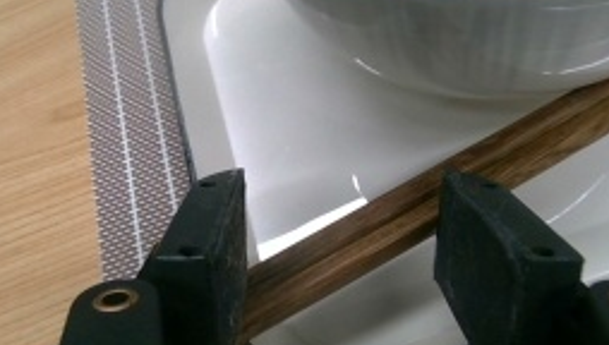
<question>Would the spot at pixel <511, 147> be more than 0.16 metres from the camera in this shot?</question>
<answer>no</answer>
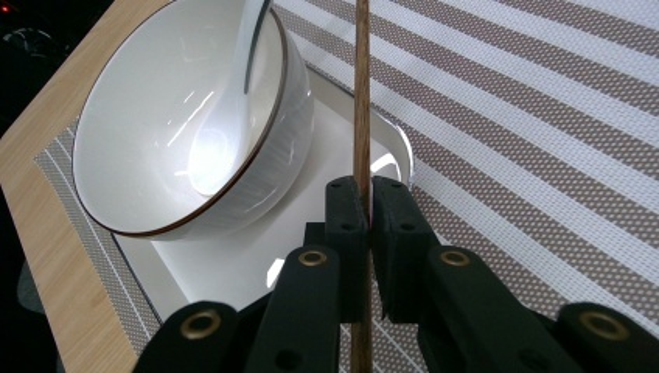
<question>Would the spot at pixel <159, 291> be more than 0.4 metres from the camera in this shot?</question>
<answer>no</answer>
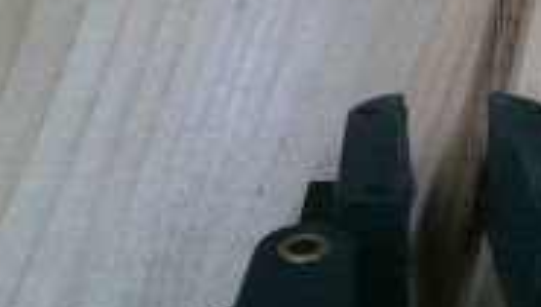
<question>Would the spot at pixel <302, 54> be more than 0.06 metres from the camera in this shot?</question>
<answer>yes</answer>
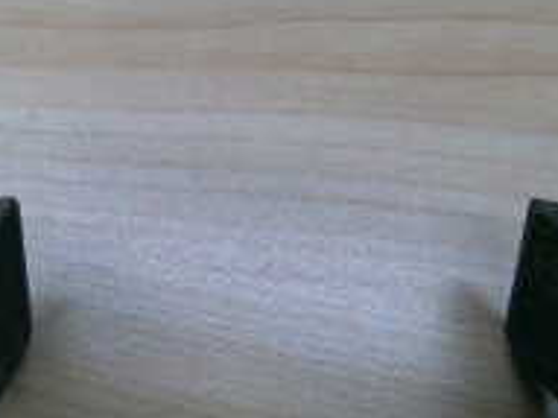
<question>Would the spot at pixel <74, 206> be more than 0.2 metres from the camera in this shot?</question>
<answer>no</answer>
